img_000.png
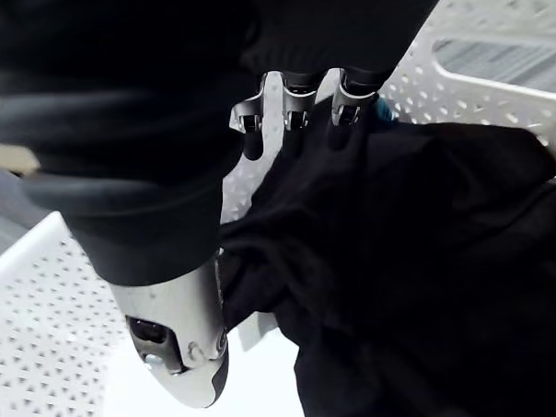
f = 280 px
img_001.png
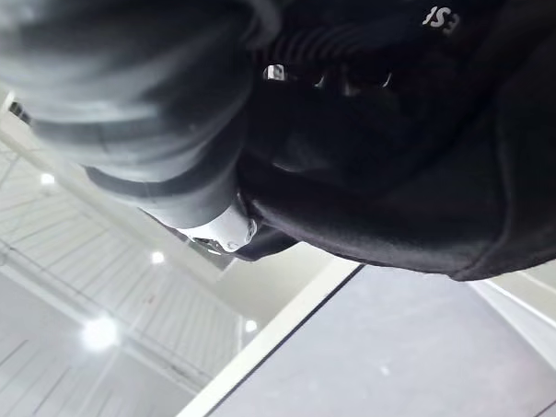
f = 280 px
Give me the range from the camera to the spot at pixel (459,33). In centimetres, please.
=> approx. 12.6 cm
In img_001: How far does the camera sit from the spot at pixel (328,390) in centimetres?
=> approx. 68.7 cm
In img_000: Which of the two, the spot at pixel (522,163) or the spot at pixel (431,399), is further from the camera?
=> the spot at pixel (522,163)
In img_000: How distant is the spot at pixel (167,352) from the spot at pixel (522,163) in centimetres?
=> approx. 22.4 cm
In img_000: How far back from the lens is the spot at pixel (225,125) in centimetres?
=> approx. 5.9 cm
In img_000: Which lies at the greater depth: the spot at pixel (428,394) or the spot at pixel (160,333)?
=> the spot at pixel (428,394)
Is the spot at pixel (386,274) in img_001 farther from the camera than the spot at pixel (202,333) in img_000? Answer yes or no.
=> yes
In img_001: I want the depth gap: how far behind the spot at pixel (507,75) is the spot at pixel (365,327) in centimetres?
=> approx. 54.0 cm
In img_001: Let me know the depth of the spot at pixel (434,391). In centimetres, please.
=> approx. 65.0 cm
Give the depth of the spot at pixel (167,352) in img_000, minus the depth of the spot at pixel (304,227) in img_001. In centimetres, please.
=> -2.3 cm
